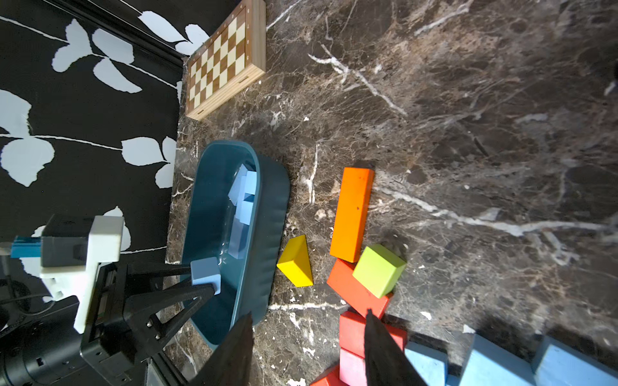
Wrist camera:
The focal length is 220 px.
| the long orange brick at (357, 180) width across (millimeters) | 31 |
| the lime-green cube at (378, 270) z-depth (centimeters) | 18 |
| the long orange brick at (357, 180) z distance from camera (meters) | 0.22 |
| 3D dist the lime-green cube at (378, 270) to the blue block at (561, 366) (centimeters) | 11 |
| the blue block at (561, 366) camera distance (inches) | 5 |
